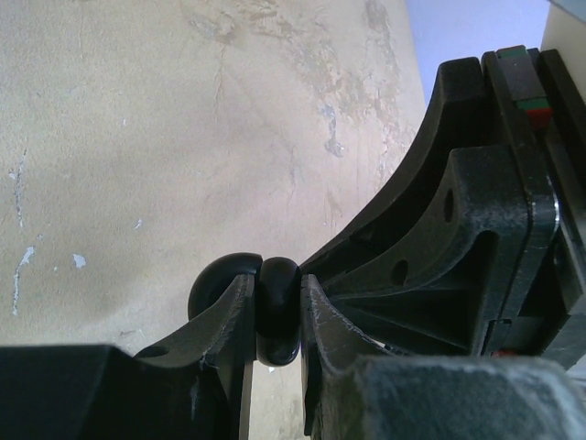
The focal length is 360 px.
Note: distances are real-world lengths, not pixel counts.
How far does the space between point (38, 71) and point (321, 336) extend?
188mm

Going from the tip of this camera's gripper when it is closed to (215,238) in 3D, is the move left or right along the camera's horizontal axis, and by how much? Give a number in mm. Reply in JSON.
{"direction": "left", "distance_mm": 49}

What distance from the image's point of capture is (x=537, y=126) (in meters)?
0.08

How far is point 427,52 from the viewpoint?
638 mm

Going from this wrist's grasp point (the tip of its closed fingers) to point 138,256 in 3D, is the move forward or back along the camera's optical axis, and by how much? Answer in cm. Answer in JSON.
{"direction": "forward", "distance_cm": 5.5}

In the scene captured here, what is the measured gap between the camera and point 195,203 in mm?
237

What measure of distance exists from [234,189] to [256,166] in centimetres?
3.2

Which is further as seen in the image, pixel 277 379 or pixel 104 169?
pixel 104 169

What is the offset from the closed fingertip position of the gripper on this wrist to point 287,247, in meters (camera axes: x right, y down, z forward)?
(0.000, -0.003, 0.160)

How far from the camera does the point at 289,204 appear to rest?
0.31m

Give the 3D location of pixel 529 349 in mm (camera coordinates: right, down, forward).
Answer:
(76, 41, 115)

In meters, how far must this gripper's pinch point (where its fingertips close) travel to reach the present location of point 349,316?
0.04

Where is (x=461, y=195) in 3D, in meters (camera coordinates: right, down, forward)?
(0.034, -0.006, 0.073)

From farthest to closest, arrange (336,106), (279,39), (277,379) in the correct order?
(336,106) > (279,39) > (277,379)

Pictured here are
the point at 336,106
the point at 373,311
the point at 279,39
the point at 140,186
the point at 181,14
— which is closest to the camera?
the point at 373,311

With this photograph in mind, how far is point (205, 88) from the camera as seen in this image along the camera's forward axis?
25.2cm

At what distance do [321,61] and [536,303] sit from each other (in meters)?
0.34

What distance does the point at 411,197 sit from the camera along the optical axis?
0.12 meters

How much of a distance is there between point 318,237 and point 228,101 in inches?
5.88

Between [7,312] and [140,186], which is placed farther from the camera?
[140,186]

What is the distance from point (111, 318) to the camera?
0.618 ft

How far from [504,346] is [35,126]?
22.0 centimetres

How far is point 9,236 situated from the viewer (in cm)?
15.7

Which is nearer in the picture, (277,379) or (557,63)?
(277,379)

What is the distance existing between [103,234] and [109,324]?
4.8cm

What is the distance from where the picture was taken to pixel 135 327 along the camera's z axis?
198 millimetres

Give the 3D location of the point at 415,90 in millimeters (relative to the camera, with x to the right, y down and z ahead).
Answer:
(203, -229, 611)
